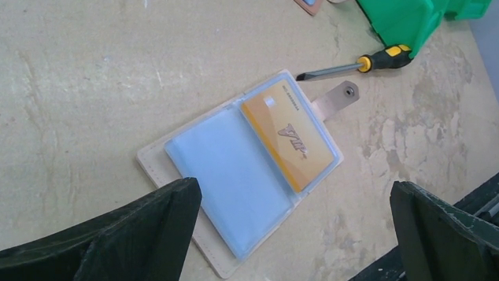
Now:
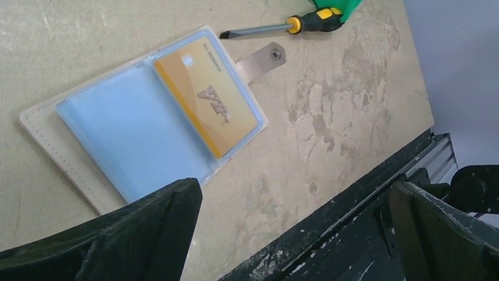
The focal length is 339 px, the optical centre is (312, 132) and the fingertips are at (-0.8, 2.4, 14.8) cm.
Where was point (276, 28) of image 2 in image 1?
[348, 68]
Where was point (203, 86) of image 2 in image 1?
[283, 125]
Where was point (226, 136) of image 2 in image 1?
[304, 171]
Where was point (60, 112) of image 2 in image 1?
[167, 150]
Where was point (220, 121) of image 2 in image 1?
[299, 157]
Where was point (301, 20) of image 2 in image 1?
[370, 59]
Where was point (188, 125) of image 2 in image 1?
[270, 160]
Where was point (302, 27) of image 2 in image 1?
[372, 66]
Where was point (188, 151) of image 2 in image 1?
[270, 186]
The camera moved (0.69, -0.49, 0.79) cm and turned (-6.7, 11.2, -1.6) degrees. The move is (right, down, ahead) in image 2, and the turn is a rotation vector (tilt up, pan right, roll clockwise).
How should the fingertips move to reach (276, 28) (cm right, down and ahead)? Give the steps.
Match in image 1: (348, 68)
Lens distortion: small
Without the rotation = (348, 68) rotated by (6.7, -11.2, 1.6) degrees = (284, 26)
Parallax in x = 284 - 276 = 8 px, too small to triangulate
Estimated depth ≈ 35.2 cm
Right of the camera = (x - centre x) × depth / focal length = (276 - 312) × 35.2 / 339 = -3.7 cm
Down from the camera = (y - centre y) × depth / focal length = (28 - 132) × 35.2 / 339 = -10.8 cm
Offset = (right, down, depth) - fingertips = (-3.7, -10.8, 35.2) - (-0.8, 2.4, 14.8) = (-2.9, -13.2, 20.4) cm
Would the fingertips close on that exact spot? no
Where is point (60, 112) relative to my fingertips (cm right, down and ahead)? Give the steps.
Match in image 1: (167, 150)
Lens distortion: small, but the shift is too small to rely on once the turn is undone
Estimated depth ≈ 18.5 cm
Right of the camera = (x - centre x) × depth / focal length = (60 - 312) × 18.5 / 339 = -13.8 cm
Down from the camera = (y - centre y) × depth / focal length = (112 - 132) × 18.5 / 339 = -1.1 cm
Offset = (right, down, depth) - fingertips = (-13.8, -1.1, 18.5) - (-0.8, 2.4, 14.8) = (-13.0, -3.5, 3.7) cm
Would the fingertips close on that exact spot? no
